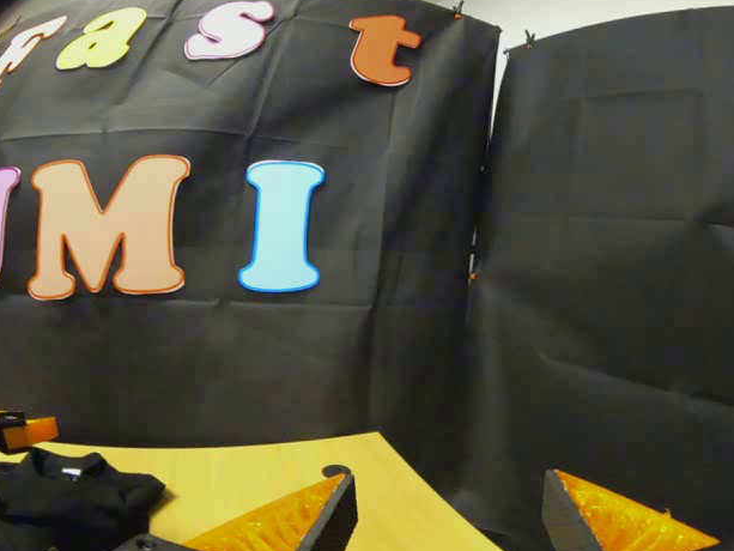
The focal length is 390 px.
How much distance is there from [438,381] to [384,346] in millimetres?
215

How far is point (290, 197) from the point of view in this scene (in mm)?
792

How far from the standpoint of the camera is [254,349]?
0.75 m

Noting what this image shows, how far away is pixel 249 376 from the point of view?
0.75 metres

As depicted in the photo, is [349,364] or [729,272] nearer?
[729,272]

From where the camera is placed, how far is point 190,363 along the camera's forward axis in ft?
2.31

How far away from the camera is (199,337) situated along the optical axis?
0.71 meters

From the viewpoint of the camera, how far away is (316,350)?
0.80 m

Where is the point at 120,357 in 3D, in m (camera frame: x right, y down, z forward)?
(-0.495, 0.152, 0.650)

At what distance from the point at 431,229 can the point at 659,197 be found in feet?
1.71

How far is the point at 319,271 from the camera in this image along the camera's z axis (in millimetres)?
813

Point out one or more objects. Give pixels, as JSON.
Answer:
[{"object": "garment", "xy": [65, 502]}]

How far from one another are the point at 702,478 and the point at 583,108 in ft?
3.08

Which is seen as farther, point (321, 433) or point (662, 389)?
point (321, 433)

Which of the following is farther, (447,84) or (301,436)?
(447,84)

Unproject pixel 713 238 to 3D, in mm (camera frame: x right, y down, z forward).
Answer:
(581, -104, 488)

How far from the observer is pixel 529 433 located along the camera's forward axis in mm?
815

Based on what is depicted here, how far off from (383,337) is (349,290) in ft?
0.49
